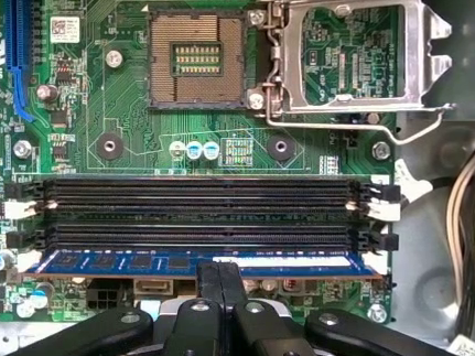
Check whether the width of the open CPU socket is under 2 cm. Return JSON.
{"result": false}
